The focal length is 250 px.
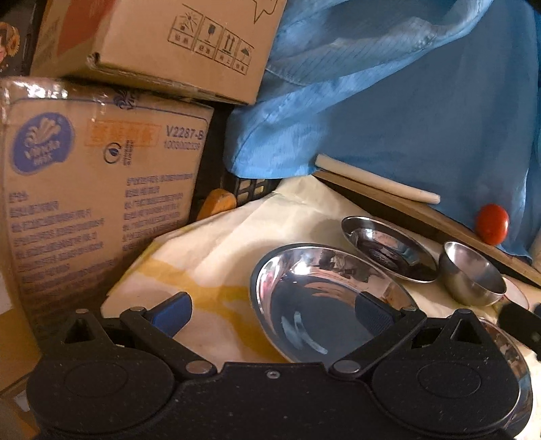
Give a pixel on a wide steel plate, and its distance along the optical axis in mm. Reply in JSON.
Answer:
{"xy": [321, 298], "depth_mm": 224}

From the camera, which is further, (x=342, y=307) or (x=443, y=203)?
(x=443, y=203)

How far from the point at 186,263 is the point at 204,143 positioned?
0.132 meters

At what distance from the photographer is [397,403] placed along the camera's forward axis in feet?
0.140

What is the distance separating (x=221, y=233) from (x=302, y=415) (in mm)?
198

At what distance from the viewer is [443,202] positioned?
1.269 ft

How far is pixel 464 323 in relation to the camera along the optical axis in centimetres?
7.6

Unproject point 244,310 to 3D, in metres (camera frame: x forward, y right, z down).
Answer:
(0.190, -0.023, 0.060)

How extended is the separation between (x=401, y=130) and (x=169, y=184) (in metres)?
0.367

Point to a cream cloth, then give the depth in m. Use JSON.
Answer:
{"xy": [216, 244], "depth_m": 0.217}

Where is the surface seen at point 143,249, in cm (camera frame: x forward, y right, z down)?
(21.9, -12.5, 1.5)

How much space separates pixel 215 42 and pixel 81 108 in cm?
10.3

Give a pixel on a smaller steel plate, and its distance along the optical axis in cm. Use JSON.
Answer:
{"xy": [388, 248], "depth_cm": 35.9}

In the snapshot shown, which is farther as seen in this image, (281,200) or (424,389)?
(281,200)

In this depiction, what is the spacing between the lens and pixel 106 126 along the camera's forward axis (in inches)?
5.33

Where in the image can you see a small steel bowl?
(473, 274)

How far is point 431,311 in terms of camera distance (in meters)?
0.251

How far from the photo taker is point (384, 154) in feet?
1.275

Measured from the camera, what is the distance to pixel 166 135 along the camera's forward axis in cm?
19.2

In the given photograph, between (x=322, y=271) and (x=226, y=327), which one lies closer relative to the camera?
(x=226, y=327)

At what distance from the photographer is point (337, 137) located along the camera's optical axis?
14.92 inches
